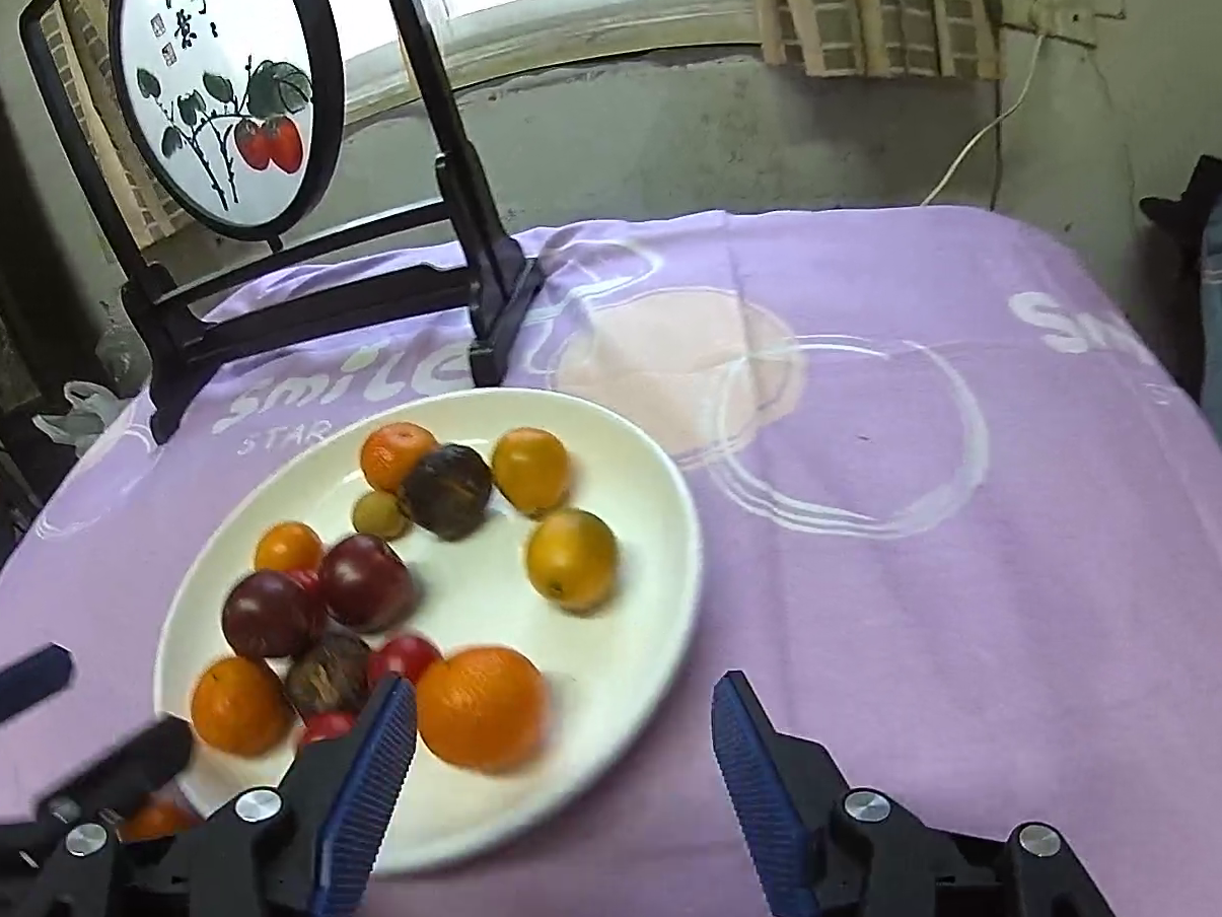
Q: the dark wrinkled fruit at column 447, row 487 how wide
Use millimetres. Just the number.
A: 39
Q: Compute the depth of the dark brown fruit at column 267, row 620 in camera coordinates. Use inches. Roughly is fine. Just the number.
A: 9
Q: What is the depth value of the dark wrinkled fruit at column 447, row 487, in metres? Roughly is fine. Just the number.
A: 0.28
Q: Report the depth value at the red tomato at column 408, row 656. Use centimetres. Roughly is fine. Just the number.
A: 22
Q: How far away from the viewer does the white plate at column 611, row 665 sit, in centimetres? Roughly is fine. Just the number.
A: 23
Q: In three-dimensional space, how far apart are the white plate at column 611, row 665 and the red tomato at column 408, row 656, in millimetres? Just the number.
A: 75
